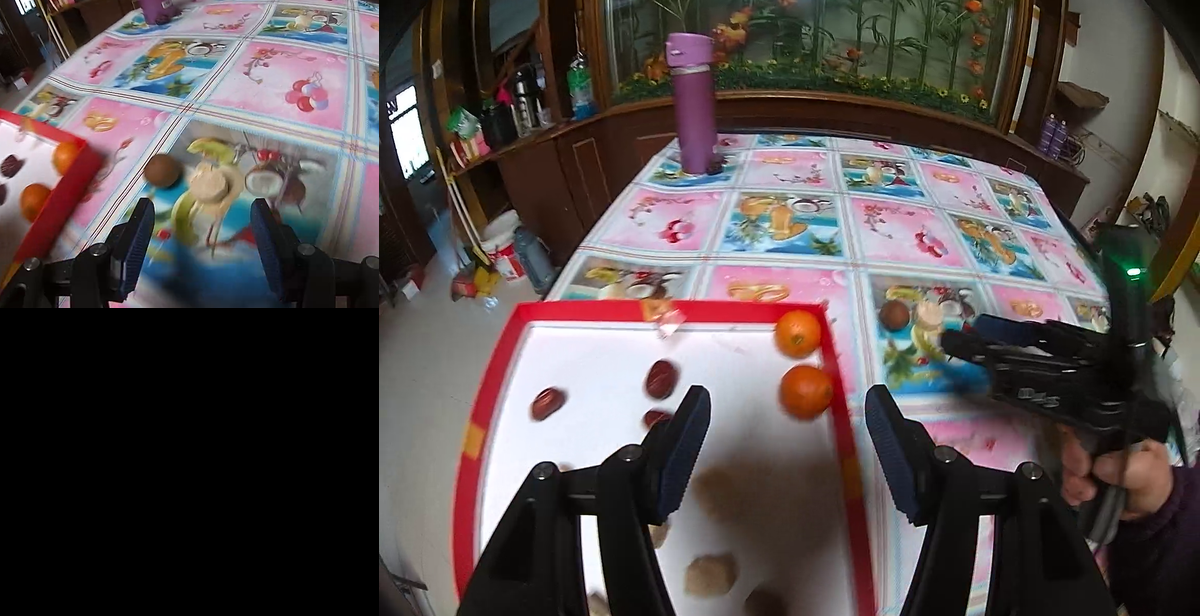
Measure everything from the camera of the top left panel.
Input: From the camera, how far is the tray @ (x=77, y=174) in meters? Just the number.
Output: 0.169
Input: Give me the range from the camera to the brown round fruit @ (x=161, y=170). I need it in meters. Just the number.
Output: 0.152
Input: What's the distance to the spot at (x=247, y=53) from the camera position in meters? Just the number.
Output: 0.251
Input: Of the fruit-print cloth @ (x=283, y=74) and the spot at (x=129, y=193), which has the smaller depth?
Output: spot at (x=129, y=193)
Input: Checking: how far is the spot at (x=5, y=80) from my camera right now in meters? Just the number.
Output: 2.787
